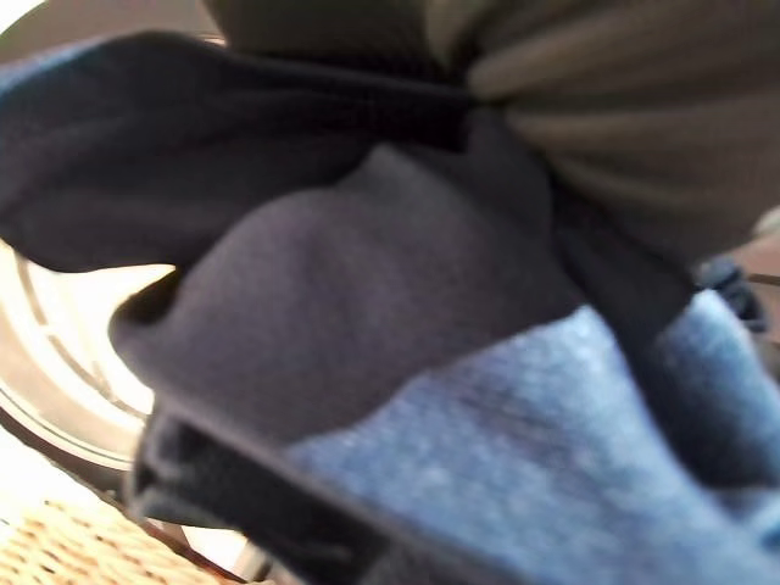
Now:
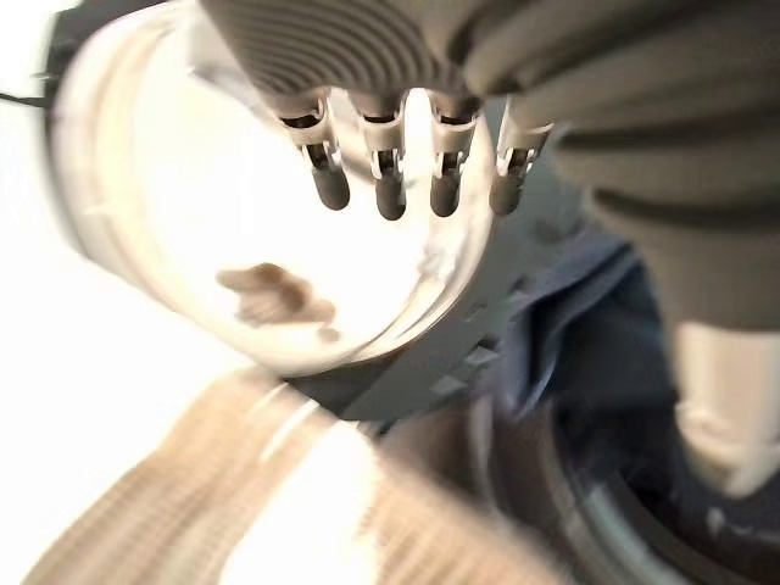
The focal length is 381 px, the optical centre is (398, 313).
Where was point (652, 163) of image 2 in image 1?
moved
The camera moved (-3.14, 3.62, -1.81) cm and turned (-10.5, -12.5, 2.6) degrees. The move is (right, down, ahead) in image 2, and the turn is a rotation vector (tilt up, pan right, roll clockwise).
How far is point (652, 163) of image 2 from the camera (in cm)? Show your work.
Same point in image 1: it moved, so can't triangulate
Estimated depth ≈ 6.6 cm
